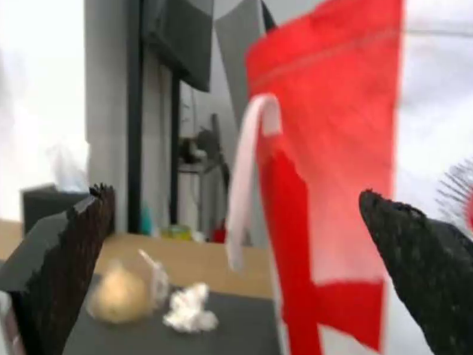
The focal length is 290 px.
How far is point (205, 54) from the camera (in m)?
1.392
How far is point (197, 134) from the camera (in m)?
2.715
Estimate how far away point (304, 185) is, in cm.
19.6
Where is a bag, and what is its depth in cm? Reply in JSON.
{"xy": [375, 87], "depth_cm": 16.1}
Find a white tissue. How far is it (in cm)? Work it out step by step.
Pixel: (187, 316)
Endpoints: (163, 318), (204, 306)
Apparent size = sqrt((204 - 163)**2 + (318 - 306)**2) = 43 px
Actual size ~ 6.7 cm
Depth = focal length * actual size / apparent size = 290 * 6.7 / 43 = 45.2 cm
